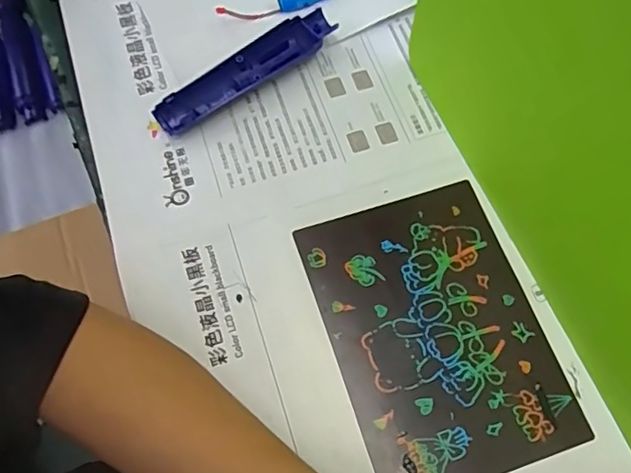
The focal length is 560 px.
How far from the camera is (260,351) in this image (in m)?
0.385

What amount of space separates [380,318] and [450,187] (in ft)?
0.399

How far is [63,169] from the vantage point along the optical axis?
2.326ft

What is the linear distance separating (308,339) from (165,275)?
0.115m

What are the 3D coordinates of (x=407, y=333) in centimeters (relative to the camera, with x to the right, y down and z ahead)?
(6.5, 6.9, 38.5)

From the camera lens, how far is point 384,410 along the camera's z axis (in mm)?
362

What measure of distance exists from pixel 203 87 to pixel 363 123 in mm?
133

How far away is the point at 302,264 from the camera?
0.417 meters

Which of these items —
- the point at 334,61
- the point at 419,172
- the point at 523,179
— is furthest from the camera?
the point at 523,179

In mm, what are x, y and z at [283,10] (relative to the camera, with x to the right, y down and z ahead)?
(-25, -196, 518)

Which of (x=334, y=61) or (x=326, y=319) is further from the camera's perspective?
(x=334, y=61)

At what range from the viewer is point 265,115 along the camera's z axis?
47.6 cm

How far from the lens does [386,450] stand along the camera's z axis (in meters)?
0.351

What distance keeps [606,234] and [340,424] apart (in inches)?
15.83

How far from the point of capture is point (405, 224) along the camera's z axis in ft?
1.384

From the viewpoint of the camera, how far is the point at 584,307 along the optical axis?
63.2 centimetres

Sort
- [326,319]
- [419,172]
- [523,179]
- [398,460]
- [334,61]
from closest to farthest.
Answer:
[398,460] → [326,319] → [419,172] → [334,61] → [523,179]

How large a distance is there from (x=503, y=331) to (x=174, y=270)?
0.240 metres

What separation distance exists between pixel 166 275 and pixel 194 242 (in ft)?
0.102

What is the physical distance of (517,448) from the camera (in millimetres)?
344

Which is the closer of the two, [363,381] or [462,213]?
[363,381]

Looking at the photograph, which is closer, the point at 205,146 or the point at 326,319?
the point at 326,319

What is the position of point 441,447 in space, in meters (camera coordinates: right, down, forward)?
(0.083, 0.139, 0.348)
